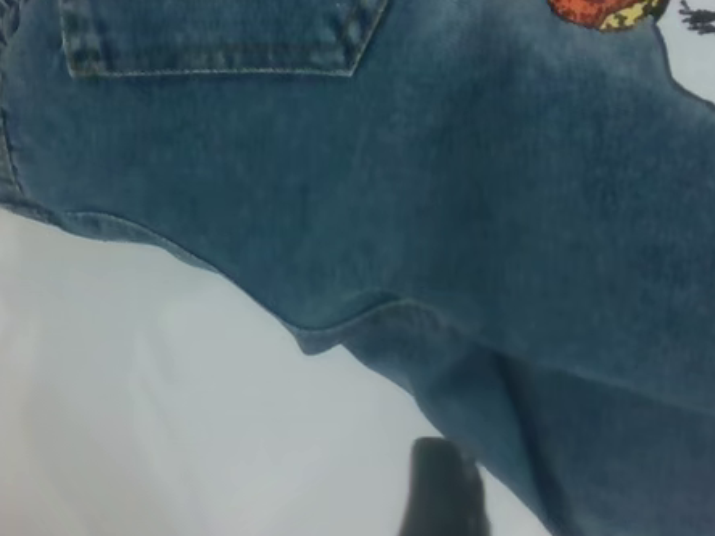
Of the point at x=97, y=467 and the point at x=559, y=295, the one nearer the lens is the point at x=559, y=295.
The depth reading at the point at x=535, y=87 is 256 millimeters.
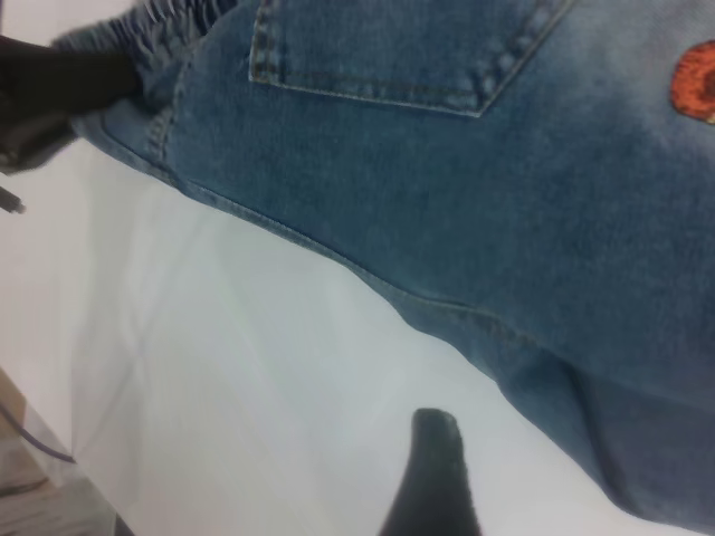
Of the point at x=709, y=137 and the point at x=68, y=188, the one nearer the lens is the point at x=709, y=137.
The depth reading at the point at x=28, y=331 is 648 millimeters.
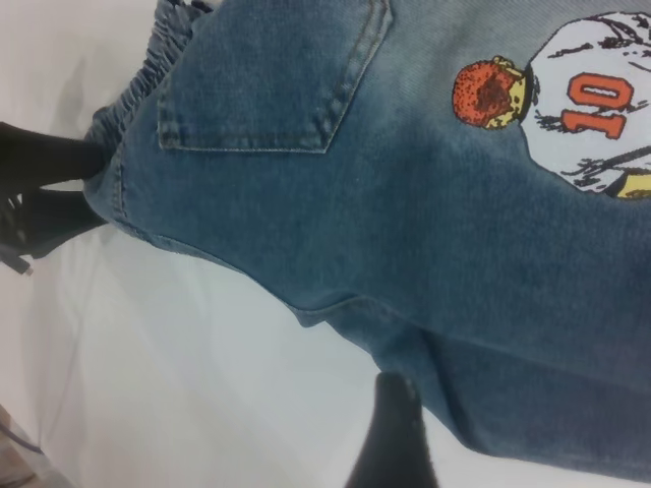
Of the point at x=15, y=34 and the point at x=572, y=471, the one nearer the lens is the point at x=572, y=471.
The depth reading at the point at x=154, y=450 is 494 millimeters.
